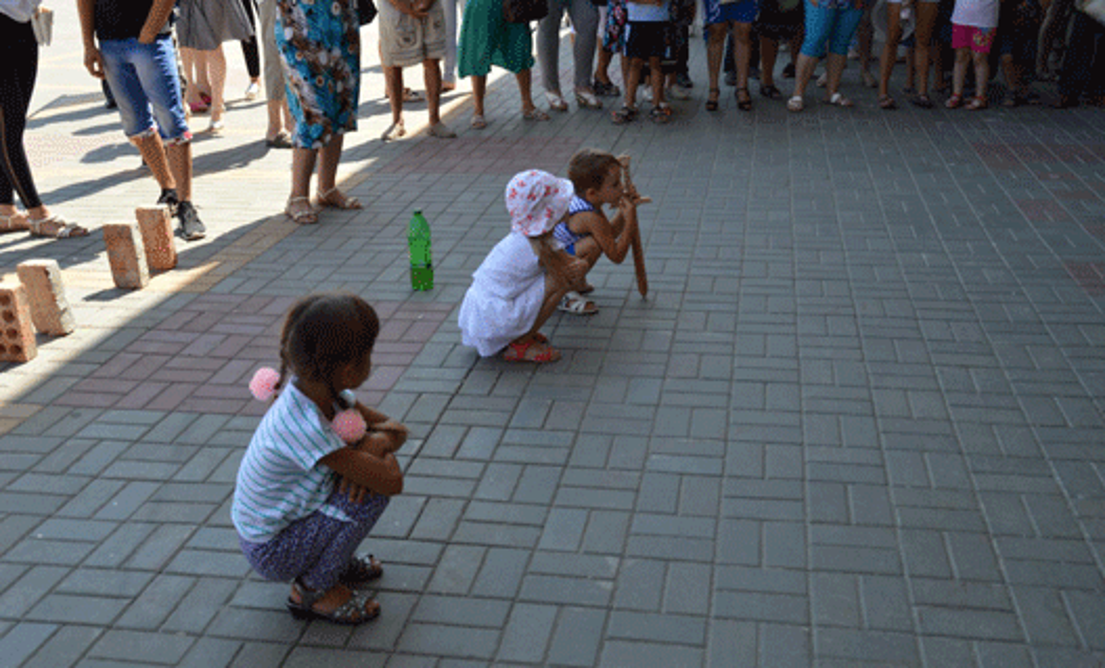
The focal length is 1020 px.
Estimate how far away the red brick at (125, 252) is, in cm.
568.4
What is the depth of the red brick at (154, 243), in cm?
599.2
